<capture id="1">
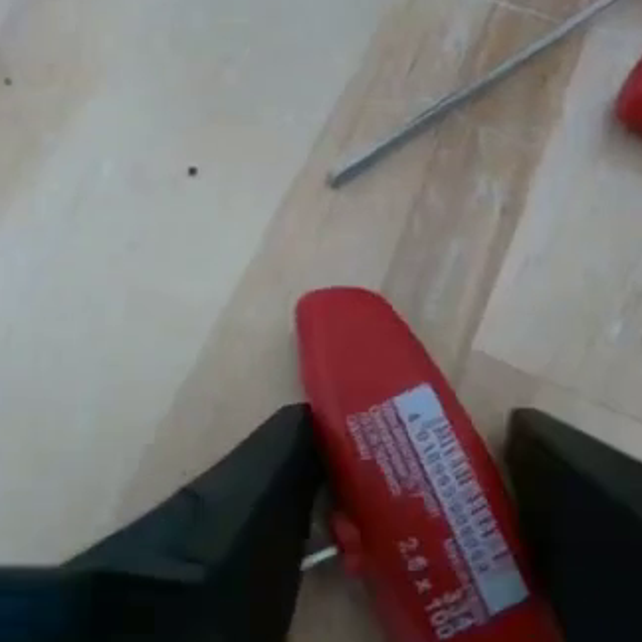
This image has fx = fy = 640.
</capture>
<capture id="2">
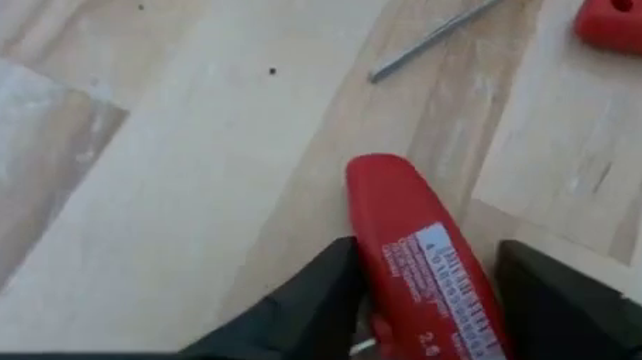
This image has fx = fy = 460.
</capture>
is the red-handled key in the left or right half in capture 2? Right
